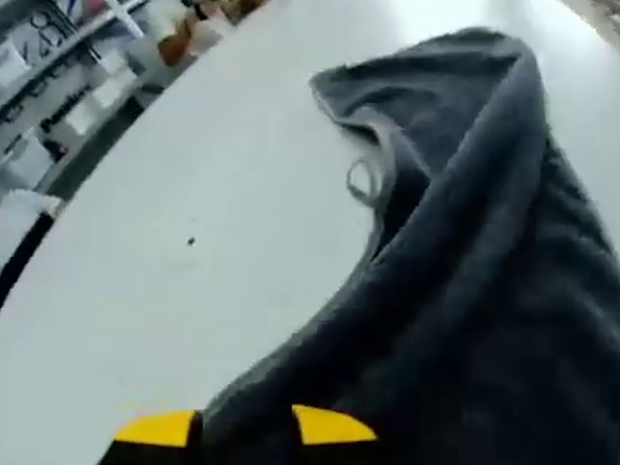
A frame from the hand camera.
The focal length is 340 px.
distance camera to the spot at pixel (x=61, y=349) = 0.265m
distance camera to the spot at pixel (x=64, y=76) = 1.463m
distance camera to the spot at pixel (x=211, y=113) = 0.407m
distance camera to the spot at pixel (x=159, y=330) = 0.245m
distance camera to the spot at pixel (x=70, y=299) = 0.302m
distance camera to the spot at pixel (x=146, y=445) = 0.073m
